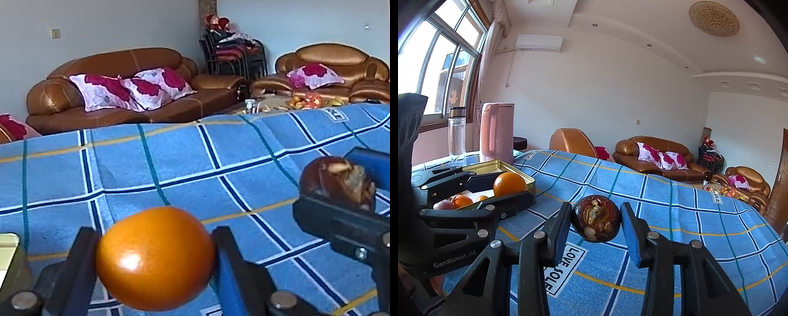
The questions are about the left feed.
**Question:** Looking at this photo, is the mangosteen at (335, 182) farther from the camera than the blue checked cloth at (165, 182)? Answer yes or no.
**Answer:** no

**Question:** Has the point at (221, 282) got more than 0.2 ft of space between it and the camera? Answer yes or no.
**Answer:** yes

**Question:** Tell me how far into the scene the point at (144, 16) sits, measured from the camera. In feet, please. Leave out the unit.
**Answer:** 11.6

**Question:** Tell me how far into the scene the point at (131, 19) sits, measured from the camera. In feet, please. Leave out the unit.
**Answer:** 11.0

**Question:** Does the camera see the point at (69, 98) at a greater distance than the point at (220, 94)? Answer yes or no.
**Answer:** no

**Question:** what depth is the point at (16, 21) at
In feet, please. Leave out the unit.
**Answer:** 7.5

**Question:** How far is the point at (49, 225) from where the picture was taken in feet? Leave out the unit.
**Answer:** 1.1

